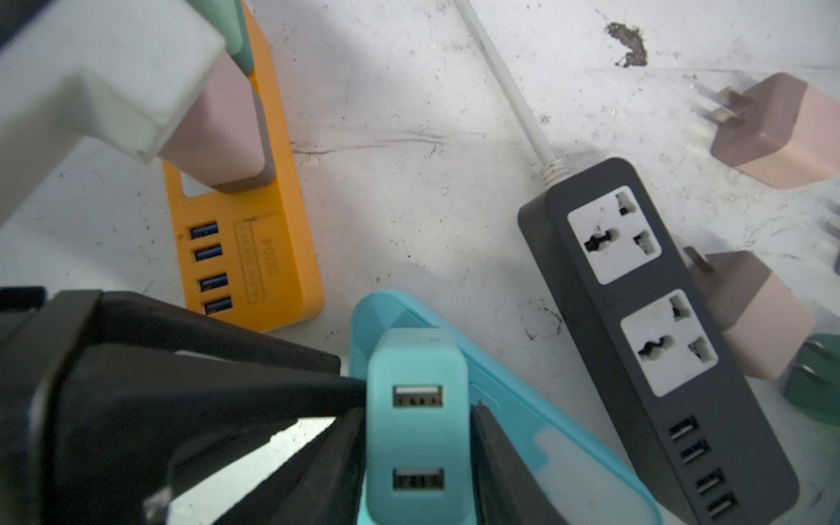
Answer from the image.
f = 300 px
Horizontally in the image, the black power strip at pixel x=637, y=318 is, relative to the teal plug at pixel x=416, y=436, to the right.
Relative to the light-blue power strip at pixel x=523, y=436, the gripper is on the left.
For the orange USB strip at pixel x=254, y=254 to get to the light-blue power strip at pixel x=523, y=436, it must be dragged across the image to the right.
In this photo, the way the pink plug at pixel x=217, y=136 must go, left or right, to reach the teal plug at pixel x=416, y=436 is right.
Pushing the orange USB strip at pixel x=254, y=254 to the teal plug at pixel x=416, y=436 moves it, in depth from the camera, closer
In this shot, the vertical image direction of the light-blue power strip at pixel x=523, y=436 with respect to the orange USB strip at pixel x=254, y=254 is down.
